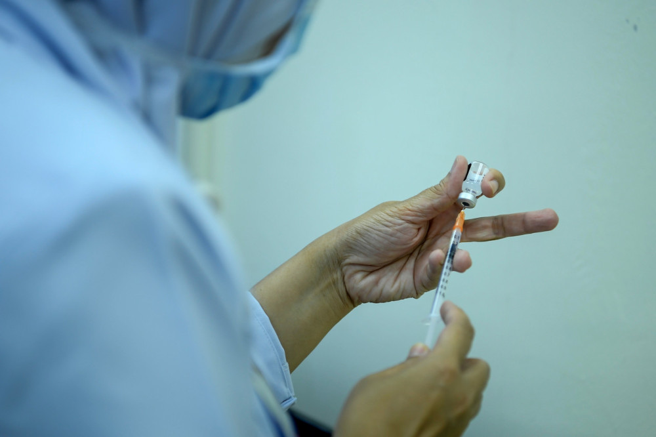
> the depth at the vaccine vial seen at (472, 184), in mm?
512 mm
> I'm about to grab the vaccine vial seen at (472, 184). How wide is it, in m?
0.016 m
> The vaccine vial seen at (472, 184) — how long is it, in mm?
38 mm
